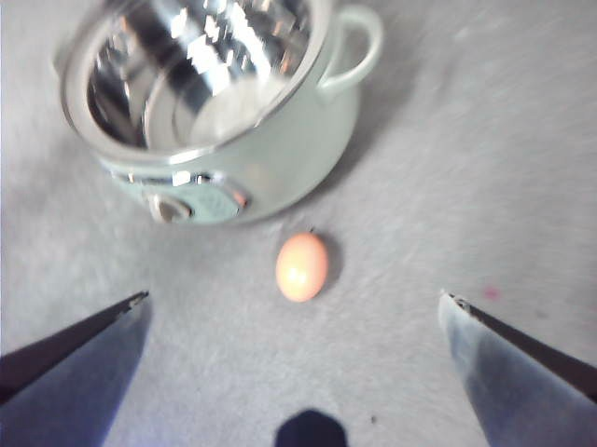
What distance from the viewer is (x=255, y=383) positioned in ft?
1.158

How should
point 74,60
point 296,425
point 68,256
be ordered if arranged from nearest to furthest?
1. point 296,425
2. point 74,60
3. point 68,256

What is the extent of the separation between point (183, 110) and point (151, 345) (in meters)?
0.235

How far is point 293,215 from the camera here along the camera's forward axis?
40.3 centimetres

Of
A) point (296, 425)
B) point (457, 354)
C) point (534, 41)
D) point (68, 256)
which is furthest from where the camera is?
point (68, 256)

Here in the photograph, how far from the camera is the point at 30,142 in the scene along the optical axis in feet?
1.755

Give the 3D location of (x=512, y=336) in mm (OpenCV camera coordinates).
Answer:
(38, 21, 79)

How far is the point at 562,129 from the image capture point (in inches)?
14.32

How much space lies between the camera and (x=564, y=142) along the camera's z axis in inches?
14.13

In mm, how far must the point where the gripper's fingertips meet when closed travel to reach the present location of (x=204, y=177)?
195

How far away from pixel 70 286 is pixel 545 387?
46.5cm

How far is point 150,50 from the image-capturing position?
1.322 feet

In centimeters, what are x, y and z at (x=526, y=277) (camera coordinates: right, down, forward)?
(17.1, 4.3, 32.8)

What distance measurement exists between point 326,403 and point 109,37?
0.369 meters

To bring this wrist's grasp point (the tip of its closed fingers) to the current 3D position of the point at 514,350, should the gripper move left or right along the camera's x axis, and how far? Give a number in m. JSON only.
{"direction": "right", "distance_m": 0.037}

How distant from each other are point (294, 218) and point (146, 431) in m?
0.336

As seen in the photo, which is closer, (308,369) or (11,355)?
(11,355)

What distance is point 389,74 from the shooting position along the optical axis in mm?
433

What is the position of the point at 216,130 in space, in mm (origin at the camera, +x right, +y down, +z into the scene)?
(-91, -93, 429)

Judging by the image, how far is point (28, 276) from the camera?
0.455 m

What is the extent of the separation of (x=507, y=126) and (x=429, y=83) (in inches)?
3.41

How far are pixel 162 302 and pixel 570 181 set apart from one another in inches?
14.75

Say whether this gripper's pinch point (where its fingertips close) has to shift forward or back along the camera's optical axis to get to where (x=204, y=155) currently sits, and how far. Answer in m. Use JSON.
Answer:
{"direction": "forward", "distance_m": 0.157}

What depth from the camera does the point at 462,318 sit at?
9.3 cm

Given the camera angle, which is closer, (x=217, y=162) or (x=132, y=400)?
(x=132, y=400)

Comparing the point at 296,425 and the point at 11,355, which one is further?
the point at 296,425

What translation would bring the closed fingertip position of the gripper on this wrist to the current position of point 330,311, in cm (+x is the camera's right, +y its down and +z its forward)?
(2.1, 5.1, 22.5)
